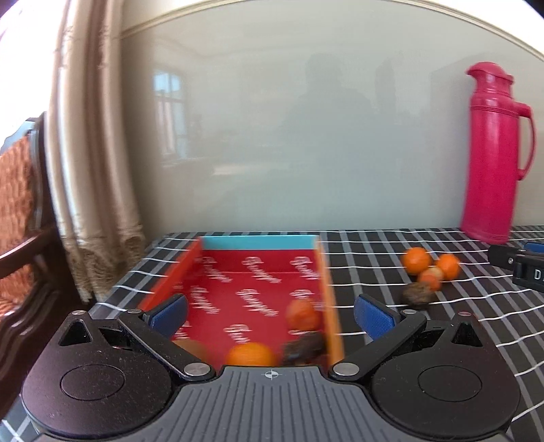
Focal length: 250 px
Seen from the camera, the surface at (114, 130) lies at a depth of 45.1 cm.
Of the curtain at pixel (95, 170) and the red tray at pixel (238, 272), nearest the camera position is the red tray.
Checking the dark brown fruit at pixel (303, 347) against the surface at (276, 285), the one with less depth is the dark brown fruit at pixel (303, 347).
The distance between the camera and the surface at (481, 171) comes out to 37.6 cm.
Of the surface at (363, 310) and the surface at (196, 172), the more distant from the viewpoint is the surface at (196, 172).
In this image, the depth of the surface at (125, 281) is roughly 35.6 cm.
